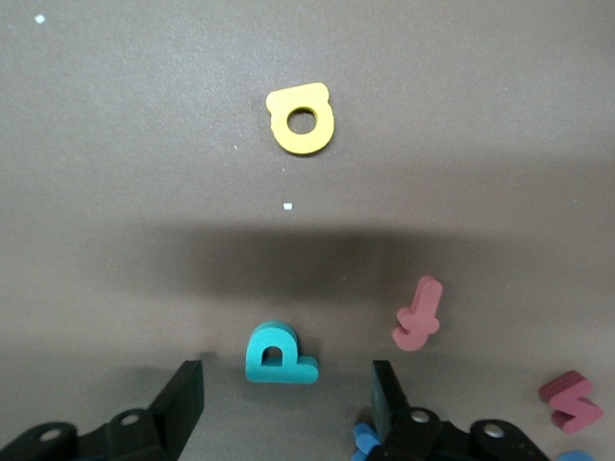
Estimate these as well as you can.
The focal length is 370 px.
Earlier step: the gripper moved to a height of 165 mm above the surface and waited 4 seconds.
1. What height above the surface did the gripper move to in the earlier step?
165 mm
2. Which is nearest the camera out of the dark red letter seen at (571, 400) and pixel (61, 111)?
pixel (61, 111)
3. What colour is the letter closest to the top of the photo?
Yellow
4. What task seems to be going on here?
The gripper seems to be about to pick up or sort the loose letters.
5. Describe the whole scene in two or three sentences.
Several colourful foam-like letters lie spread out on a plain grey-brown surface, with two tiny white specks nearby. Two black gripper fingers reach in from the bottom edge, and one of them partly covers a blue piece. A soft shadow falls across the middle of the surface.
